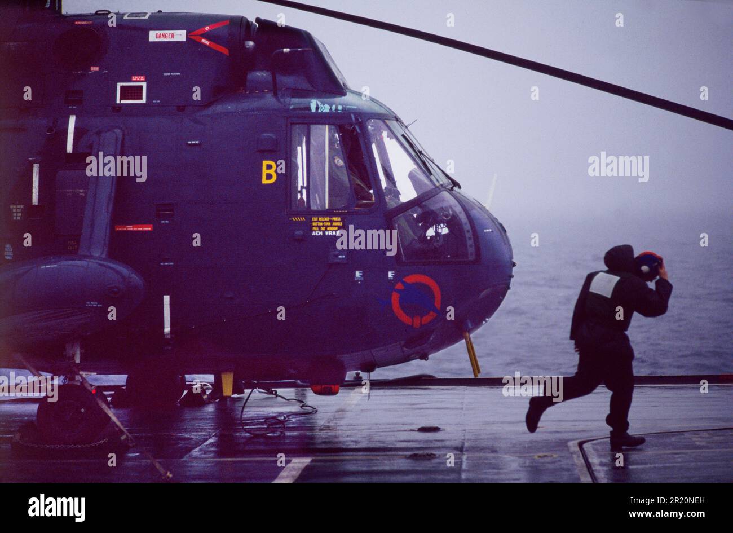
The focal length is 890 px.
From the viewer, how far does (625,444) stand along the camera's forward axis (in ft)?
26.1

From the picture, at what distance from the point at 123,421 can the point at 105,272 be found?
3.08 meters

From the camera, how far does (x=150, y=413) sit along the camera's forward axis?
422 inches

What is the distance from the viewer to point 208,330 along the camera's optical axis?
8.30 metres

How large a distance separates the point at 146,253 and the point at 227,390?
60.8 inches

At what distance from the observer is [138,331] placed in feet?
27.4

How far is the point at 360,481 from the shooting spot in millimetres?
7113

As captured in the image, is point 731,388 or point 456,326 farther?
point 731,388

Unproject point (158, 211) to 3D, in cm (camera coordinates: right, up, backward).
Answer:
(-195, 51, -829)

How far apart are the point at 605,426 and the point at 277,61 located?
500cm

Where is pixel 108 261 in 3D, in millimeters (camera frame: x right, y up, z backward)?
(-2305, 40, -7910)

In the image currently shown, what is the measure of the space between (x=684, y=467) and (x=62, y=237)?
19.4ft

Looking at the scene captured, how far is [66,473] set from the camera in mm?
7660

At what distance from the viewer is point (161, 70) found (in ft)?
27.6

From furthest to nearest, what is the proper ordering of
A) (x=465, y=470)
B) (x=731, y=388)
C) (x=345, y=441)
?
(x=731, y=388) > (x=345, y=441) > (x=465, y=470)

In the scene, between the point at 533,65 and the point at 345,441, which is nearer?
the point at 533,65

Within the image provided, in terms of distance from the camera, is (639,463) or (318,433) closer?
(639,463)

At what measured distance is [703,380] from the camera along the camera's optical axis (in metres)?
12.0

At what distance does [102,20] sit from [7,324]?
3.06 m

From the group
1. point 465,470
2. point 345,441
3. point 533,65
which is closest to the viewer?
point 533,65

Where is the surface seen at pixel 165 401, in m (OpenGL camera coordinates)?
(-2.50, -1.68, -11.02)

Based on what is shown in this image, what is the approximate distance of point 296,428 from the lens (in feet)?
31.6
